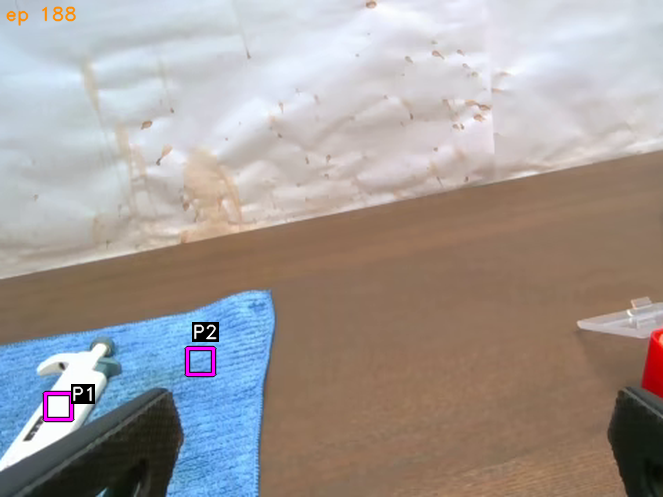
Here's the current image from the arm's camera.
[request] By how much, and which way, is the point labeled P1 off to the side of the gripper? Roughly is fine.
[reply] 248 millimetres to the left
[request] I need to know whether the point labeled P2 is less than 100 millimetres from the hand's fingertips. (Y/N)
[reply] N
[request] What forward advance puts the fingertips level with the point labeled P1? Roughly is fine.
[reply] Approx. 152 millimetres
